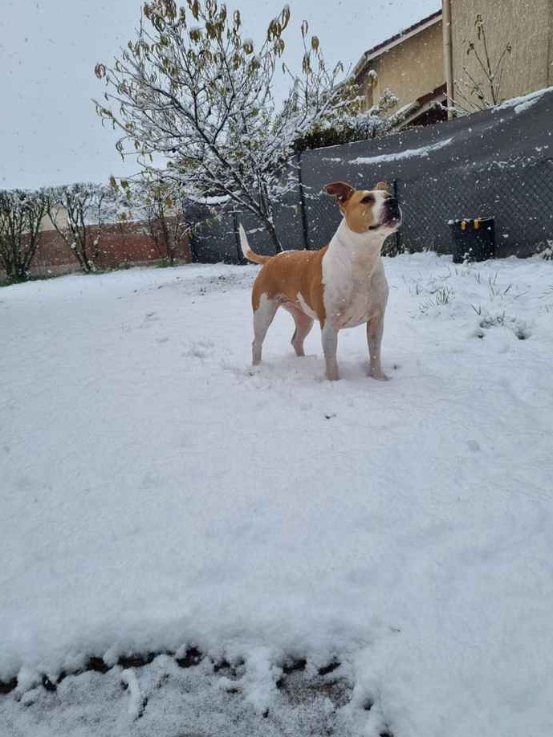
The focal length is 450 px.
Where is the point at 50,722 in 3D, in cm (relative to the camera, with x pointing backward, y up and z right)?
(-116, -92, -59)

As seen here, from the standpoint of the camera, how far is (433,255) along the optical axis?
7.02m

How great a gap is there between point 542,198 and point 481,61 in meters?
5.29

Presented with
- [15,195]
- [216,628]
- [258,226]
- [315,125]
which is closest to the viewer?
[216,628]

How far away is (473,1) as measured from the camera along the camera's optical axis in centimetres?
900

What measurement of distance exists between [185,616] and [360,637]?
52 centimetres

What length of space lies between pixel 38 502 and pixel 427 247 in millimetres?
6897

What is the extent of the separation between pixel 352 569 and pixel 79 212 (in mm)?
16287

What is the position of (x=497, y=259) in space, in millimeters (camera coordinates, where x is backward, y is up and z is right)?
(-6031, 1475, 2986)

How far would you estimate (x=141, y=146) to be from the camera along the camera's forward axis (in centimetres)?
754

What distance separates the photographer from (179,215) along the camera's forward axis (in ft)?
47.1

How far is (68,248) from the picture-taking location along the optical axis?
15.5 m

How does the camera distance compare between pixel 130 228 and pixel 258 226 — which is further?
pixel 130 228

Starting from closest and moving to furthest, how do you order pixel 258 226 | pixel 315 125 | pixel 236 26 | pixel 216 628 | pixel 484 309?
pixel 216 628, pixel 484 309, pixel 236 26, pixel 315 125, pixel 258 226

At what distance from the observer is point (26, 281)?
14.6m

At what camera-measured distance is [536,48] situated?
765 cm

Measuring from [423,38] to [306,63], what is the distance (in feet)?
25.6

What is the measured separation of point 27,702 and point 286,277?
8.65ft

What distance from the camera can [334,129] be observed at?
9773 millimetres

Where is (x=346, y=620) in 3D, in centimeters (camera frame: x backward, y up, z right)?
(-130, -73, 20)

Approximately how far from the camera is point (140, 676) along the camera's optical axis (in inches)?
49.4

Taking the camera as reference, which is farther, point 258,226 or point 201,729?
point 258,226

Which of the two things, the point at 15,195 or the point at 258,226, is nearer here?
the point at 258,226
